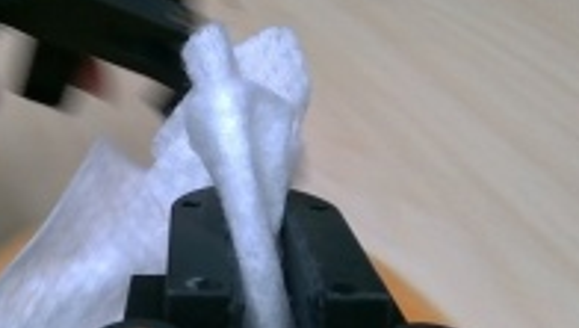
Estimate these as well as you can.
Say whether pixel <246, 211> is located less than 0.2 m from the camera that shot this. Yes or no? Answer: Yes.
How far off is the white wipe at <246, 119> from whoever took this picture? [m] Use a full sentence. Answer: The estimated depth of the white wipe at <246, 119> from the camera is 0.111 m.
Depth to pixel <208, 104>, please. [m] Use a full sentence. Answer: Seen from the camera, pixel <208, 104> lies at a depth of 0.113 m.
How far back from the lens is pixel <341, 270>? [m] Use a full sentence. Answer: Pixel <341, 270> sits 0.080 m from the camera.
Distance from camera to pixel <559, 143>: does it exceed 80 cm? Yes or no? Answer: No.
